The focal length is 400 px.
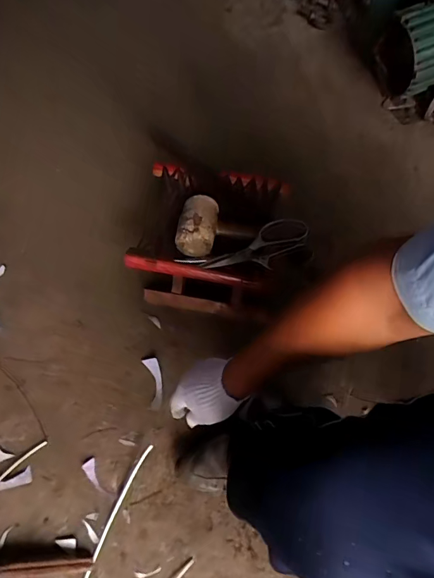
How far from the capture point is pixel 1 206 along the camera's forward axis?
1003mm

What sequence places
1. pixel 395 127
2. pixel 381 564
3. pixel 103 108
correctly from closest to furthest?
pixel 381 564
pixel 395 127
pixel 103 108

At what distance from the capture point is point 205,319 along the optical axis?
83.4 centimetres

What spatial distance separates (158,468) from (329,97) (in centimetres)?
104.3

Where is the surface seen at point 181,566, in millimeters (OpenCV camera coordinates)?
(-62, 481, 685)

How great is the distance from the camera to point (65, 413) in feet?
2.636

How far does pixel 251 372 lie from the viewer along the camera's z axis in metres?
0.497

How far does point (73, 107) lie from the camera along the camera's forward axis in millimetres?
1175

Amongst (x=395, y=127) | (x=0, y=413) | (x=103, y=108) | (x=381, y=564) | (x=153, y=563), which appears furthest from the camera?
(x=103, y=108)

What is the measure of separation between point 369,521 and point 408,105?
101.0 cm

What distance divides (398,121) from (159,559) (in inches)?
43.66

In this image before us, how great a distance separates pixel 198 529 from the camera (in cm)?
71.3

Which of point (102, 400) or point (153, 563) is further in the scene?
point (102, 400)

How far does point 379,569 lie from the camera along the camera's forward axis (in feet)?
0.893

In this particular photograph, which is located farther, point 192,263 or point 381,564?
point 192,263

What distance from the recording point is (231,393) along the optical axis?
1.676 feet

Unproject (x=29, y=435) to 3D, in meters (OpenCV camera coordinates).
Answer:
(-0.370, 0.289, 0.781)

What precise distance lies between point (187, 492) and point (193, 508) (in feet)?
0.092

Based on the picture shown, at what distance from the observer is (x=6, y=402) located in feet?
2.663

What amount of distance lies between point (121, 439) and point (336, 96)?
3.420 feet

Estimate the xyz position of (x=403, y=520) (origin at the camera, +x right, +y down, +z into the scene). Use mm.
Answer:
(131, 162, 278)

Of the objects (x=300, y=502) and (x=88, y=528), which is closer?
(x=300, y=502)

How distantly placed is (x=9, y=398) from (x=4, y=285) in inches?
10.40
